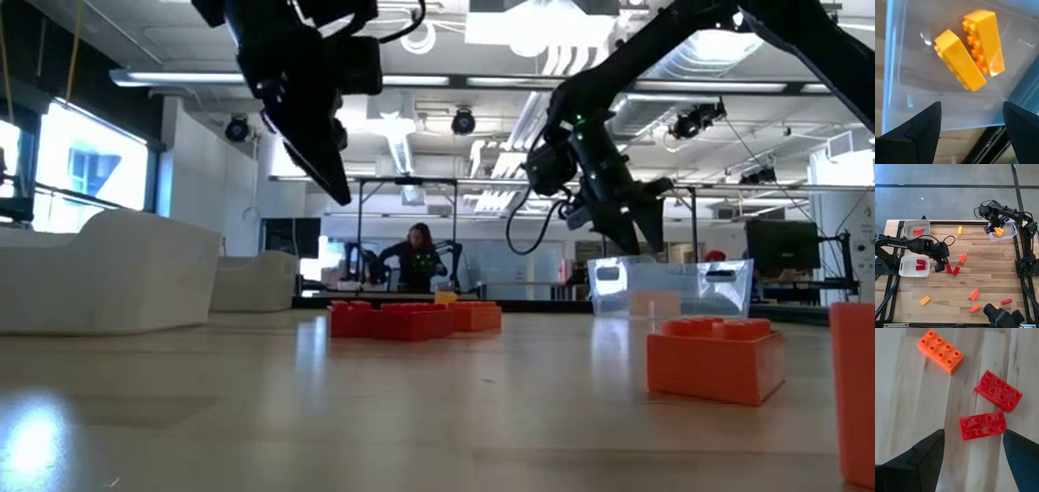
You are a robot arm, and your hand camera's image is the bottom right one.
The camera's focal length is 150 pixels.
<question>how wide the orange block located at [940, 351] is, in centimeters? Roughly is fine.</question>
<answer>I'd say 3 centimeters.</answer>
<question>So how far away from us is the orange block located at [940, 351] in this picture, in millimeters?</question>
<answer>It's roughly 213 millimeters from the lens.</answer>
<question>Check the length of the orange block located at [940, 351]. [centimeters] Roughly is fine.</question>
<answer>My estimate is 7 centimeters.</answer>
